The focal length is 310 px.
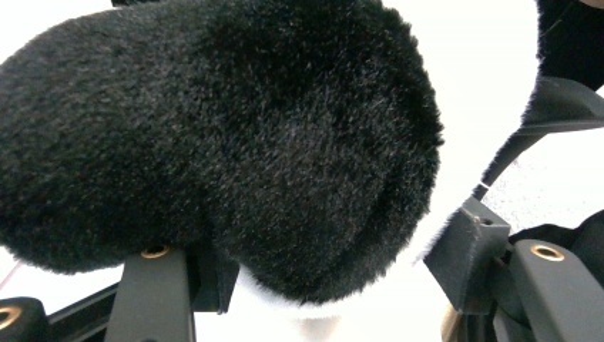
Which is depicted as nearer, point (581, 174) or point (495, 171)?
point (495, 171)

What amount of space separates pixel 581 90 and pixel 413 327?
0.388 m

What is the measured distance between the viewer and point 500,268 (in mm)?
69

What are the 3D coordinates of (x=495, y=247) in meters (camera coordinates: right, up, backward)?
(0.045, -0.018, -0.071)

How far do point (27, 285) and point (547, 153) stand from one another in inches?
67.70

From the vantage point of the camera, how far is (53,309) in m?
0.203

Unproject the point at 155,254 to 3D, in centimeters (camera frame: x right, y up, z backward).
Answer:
(-3.3, -1.9, -6.9)

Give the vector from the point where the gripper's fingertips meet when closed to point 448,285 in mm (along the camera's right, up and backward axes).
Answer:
(28, -22, 33)

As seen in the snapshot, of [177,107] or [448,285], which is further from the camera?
[448,285]

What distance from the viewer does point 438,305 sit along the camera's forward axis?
234mm

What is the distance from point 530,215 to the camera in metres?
1.140

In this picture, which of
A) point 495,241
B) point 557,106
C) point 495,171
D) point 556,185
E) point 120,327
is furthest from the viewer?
point 556,185

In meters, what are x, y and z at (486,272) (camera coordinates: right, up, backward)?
(0.044, -0.024, -0.073)

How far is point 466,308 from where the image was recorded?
2.96 inches

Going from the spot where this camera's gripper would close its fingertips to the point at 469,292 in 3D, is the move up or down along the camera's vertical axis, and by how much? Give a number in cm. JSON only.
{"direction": "down", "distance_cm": 2.2}

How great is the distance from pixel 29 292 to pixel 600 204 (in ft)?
5.541

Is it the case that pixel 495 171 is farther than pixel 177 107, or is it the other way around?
pixel 495 171

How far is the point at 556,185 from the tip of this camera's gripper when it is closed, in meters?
1.522

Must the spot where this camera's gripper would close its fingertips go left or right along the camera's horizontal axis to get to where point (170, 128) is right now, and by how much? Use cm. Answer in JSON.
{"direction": "left", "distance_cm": 3.5}

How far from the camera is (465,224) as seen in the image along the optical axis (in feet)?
0.246

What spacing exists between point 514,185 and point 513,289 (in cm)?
140.4

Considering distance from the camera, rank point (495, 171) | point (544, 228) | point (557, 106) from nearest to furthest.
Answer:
point (557, 106) → point (544, 228) → point (495, 171)

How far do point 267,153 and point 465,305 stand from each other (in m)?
0.061

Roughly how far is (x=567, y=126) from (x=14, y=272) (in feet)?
1.801

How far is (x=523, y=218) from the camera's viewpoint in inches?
44.38

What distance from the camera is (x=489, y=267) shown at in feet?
0.238

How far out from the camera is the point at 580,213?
117.5cm
